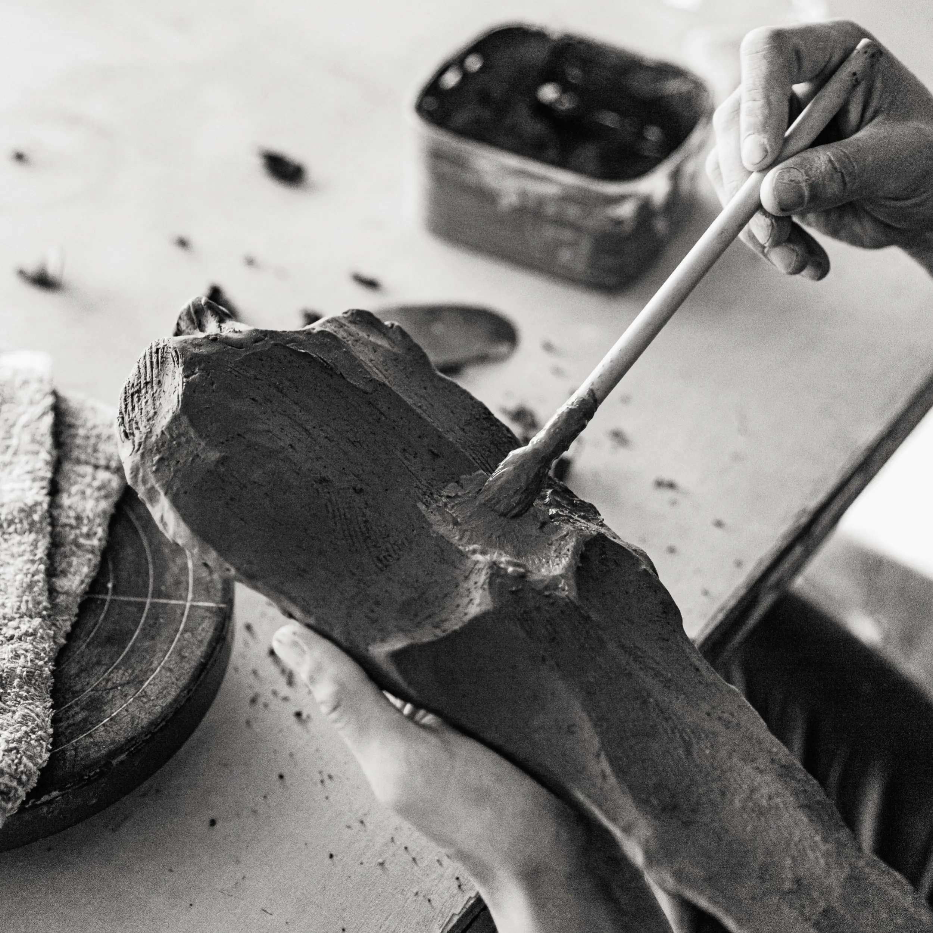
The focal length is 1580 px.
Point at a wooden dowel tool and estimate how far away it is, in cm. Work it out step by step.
Position in the image: (662, 304)
Edges: (495, 509), (875, 43)
Size in the image = sqrt((875 - 495)**2 + (509 - 43)**2) = 601 px
True size ~ 21.0 cm
Depth = focal length * true size / size in the image = 1580 * 21.0 / 601 = 55.2 cm
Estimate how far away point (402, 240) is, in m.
0.822
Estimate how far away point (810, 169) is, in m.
0.571
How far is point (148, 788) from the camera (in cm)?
56.8
